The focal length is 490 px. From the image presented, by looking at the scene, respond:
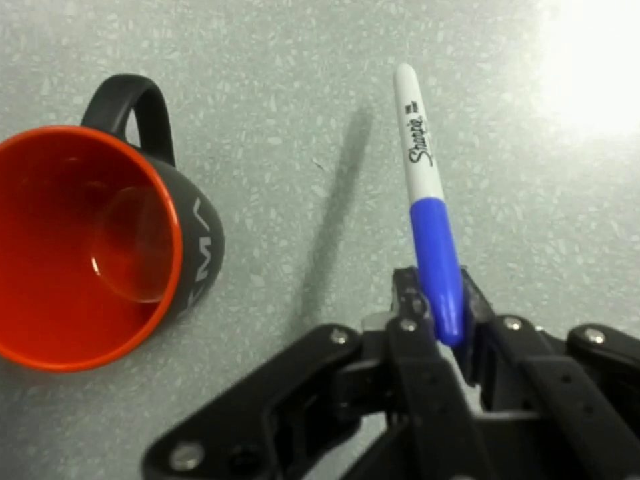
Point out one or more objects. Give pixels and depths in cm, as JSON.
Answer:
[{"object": "blue pen", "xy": [427, 201], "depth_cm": 16.3}, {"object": "mug", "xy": [71, 247], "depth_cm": 23.6}]

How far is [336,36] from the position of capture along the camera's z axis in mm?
254

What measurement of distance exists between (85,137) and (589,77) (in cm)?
23.3

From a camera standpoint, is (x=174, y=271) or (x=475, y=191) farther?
(x=475, y=191)

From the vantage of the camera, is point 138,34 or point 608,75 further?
point 138,34

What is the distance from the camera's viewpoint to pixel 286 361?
11.2 centimetres

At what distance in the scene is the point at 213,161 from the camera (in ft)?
0.852

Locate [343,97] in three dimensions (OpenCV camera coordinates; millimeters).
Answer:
(12, -74, 253)

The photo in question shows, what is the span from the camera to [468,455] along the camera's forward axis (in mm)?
74

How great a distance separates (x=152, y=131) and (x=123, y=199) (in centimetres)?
5.2

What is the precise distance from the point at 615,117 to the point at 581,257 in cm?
7.3

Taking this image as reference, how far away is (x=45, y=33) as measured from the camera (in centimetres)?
26.9

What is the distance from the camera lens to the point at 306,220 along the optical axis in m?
0.255

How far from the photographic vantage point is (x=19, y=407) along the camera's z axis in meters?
0.268

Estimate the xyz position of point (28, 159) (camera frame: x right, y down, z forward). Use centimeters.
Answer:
(-10.8, -3.0, 18.7)

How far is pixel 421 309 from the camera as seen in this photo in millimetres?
136

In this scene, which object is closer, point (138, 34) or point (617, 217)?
point (617, 217)
